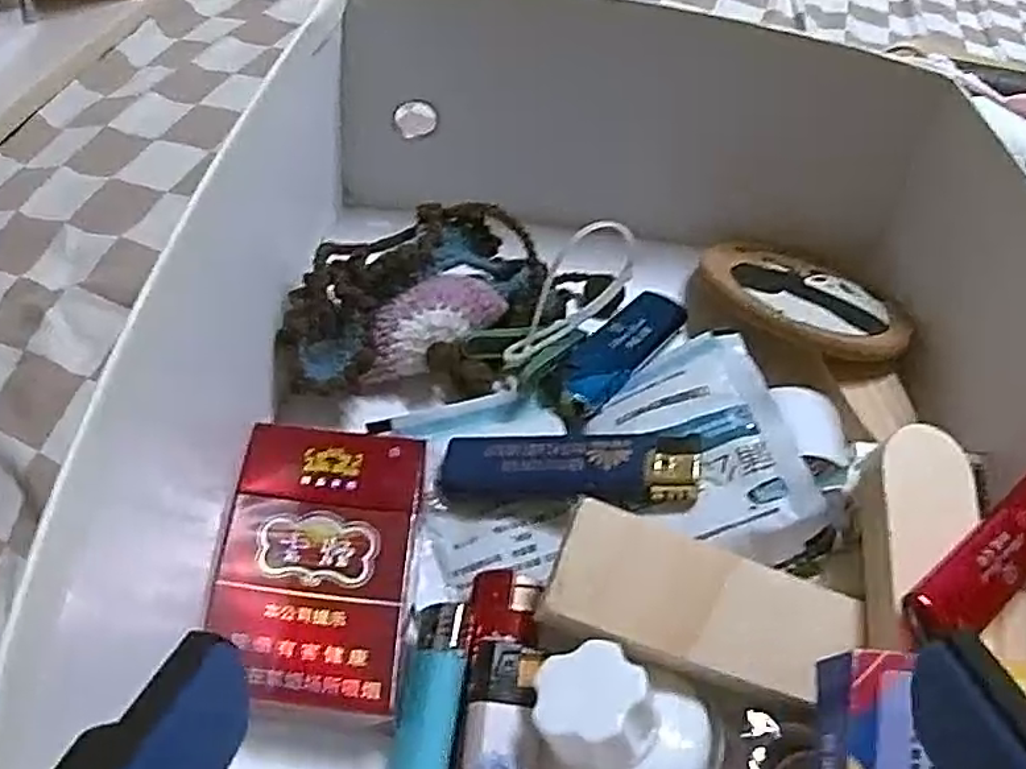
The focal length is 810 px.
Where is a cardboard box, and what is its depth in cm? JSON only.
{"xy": [695, 610], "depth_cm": 20.5}
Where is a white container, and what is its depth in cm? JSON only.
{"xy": [570, 110], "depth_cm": 32.1}
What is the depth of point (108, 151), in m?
0.366
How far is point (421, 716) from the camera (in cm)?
19.7
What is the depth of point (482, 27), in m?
0.293
